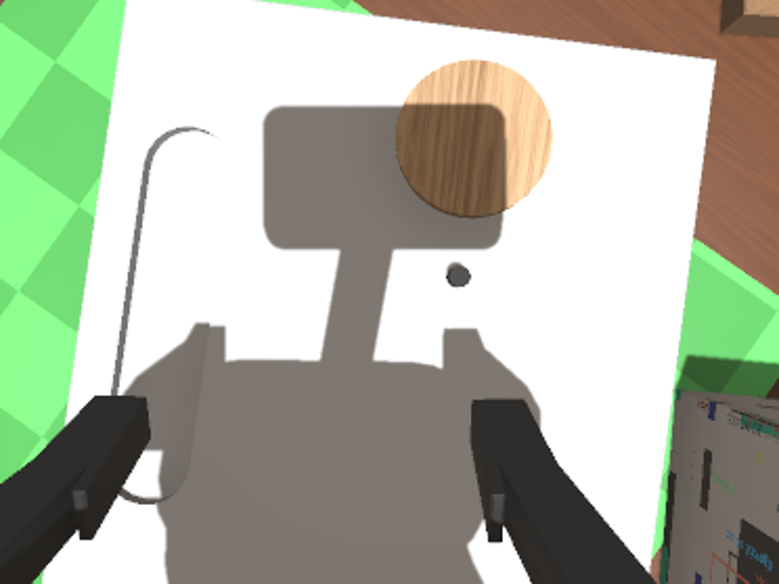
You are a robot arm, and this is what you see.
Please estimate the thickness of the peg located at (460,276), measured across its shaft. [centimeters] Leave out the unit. 0.7
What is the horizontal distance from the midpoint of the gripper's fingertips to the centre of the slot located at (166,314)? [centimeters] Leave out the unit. 6.0
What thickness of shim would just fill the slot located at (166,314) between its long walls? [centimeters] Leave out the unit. 2.8
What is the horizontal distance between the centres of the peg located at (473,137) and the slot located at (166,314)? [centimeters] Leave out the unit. 11.2
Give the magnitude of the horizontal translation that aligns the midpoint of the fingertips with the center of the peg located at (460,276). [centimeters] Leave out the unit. 4.7
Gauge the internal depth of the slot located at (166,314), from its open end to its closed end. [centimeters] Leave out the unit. 0.6
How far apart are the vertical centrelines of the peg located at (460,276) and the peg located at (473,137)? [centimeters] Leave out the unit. 4.3
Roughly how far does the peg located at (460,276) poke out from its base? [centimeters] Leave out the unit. 1.4
